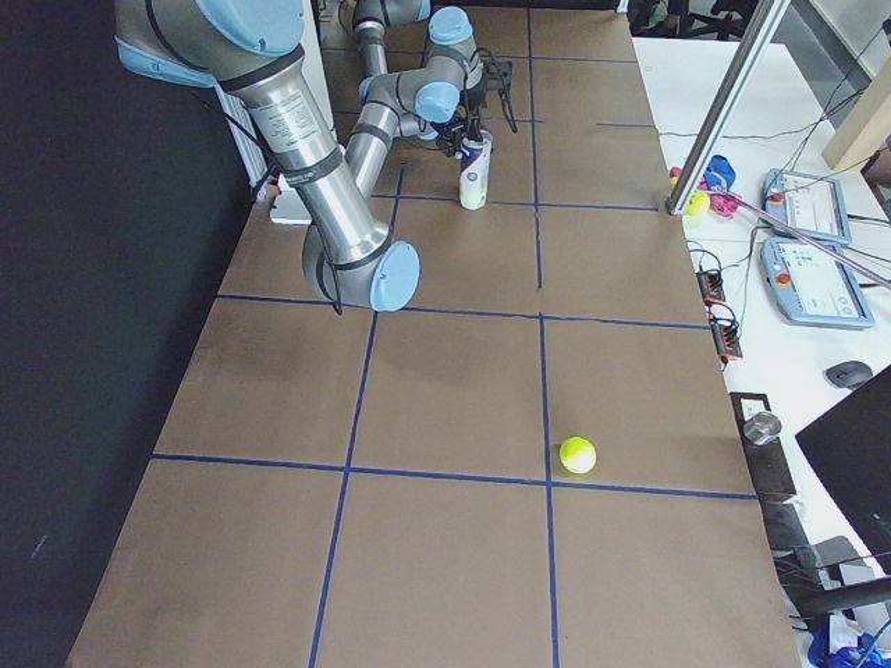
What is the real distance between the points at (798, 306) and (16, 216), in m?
1.663
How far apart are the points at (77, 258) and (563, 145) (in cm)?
133.0
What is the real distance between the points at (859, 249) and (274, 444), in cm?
169.9
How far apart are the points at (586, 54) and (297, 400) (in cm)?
168.9
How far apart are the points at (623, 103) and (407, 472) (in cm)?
146.2
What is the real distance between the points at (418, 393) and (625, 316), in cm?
53.6
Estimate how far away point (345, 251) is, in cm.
79.8
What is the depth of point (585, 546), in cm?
94.0
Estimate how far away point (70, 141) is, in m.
0.845
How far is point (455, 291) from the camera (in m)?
1.282
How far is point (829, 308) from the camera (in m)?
1.360
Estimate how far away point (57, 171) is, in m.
0.822
